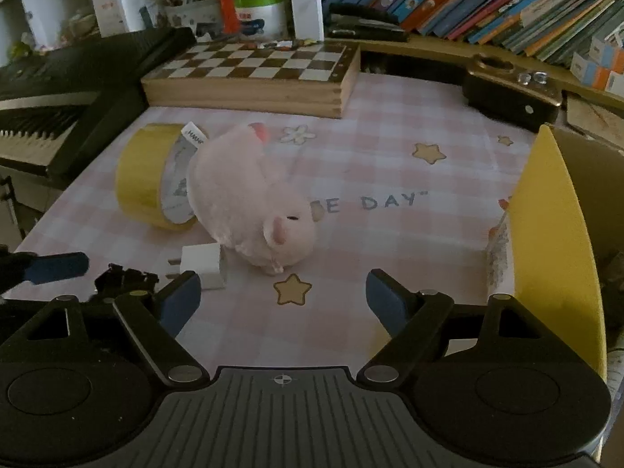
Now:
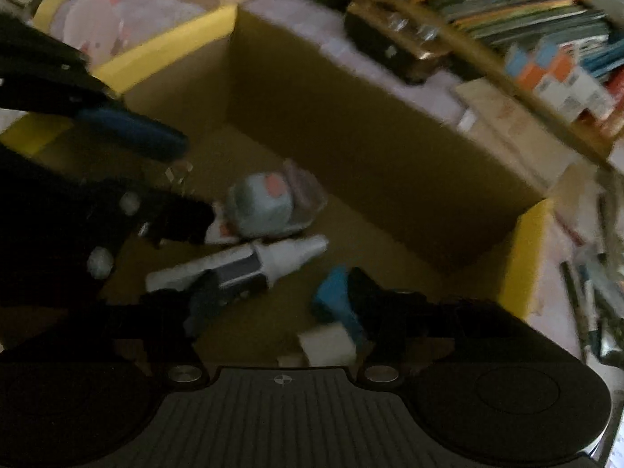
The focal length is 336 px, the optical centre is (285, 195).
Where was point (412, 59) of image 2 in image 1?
[547, 110]
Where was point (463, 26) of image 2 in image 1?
[529, 53]
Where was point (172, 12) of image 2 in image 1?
[281, 130]
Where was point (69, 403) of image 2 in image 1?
on the gripper
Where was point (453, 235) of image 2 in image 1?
out of view
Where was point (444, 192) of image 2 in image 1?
out of view
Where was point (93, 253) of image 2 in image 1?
on the gripper
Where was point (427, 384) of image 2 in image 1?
on the gripper
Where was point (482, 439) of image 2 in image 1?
on the gripper
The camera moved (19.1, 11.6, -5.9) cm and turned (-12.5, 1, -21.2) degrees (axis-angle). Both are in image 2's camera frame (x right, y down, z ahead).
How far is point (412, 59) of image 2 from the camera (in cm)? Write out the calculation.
In image 1: (547, 110)
Lens distortion: too large to triangulate
Estimated depth: about 35.0 cm
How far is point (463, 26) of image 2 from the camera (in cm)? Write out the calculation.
In image 1: (529, 53)
Lens distortion: too large to triangulate
Estimated depth: about 43.8 cm
